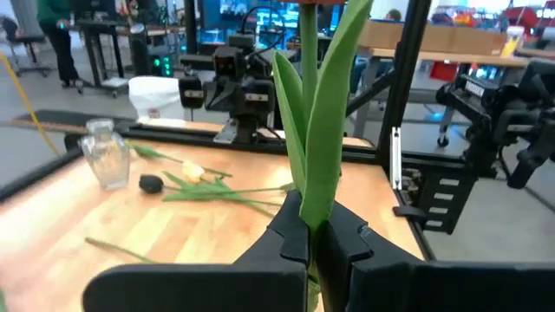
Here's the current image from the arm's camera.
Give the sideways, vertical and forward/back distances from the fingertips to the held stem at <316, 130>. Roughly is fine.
0 centimeters right, 4 centimeters up and 2 centimeters back in the gripper frame.
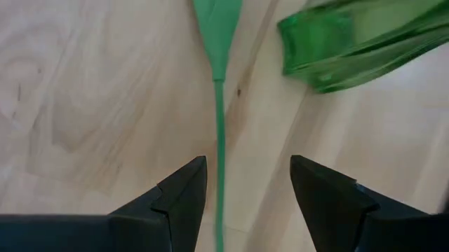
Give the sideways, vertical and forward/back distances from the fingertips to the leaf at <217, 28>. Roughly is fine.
1 centimeter left, 6 centimeters up and 4 centimeters forward in the gripper frame.
